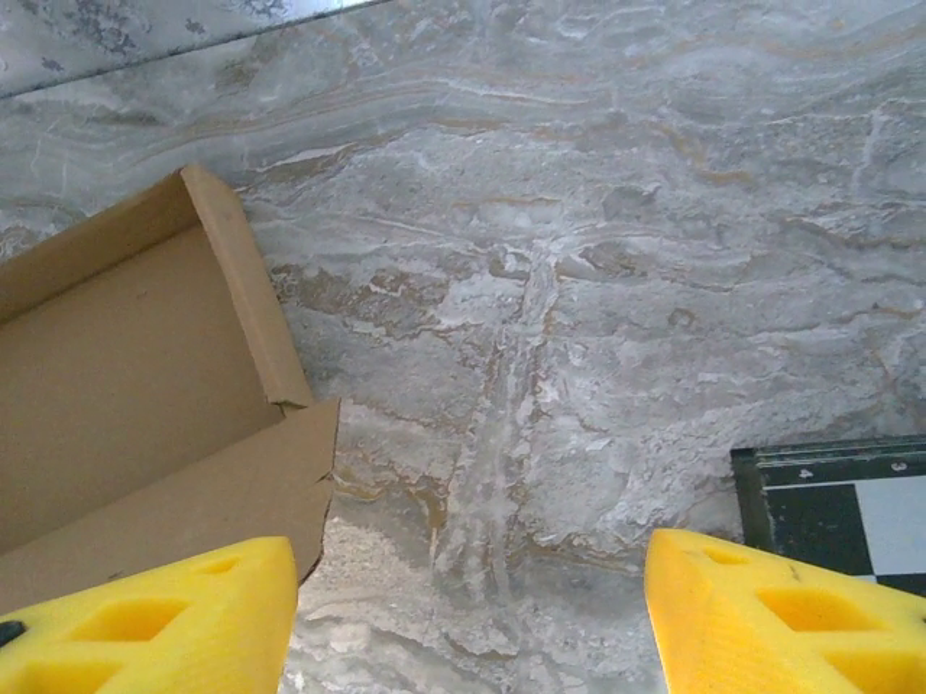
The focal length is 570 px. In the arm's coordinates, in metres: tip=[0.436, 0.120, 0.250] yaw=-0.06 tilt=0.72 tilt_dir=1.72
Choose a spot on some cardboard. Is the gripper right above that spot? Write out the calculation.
Cardboard: at (168, 437)
Spot straight below the gripper: (542, 514)
Offset right in the picture: about -0.233 m
Offset up in the picture: about 0.049 m
Picture right, in the arm's axes = (cos(yaw), sin(yaw)) = (cos(-0.06), sin(-0.06)) = (0.998, -0.060)
Picture up, in the arm's axes = (-sin(yaw), cos(yaw)) = (0.060, 0.998)
Move = offset right * picture right + offset up * picture up = -0.233 * (0.998, -0.060) + 0.049 * (0.060, 0.998) = (-0.230, 0.063) m
New position = tip + move = (0.436, 0.120) + (-0.230, 0.063) = (0.206, 0.183) m
Length of the move = sqrt((-0.230)^2 + 0.063^2) = 0.238 m
Lined up (within 0.02 m)? 0.238 >= 0.02, so no
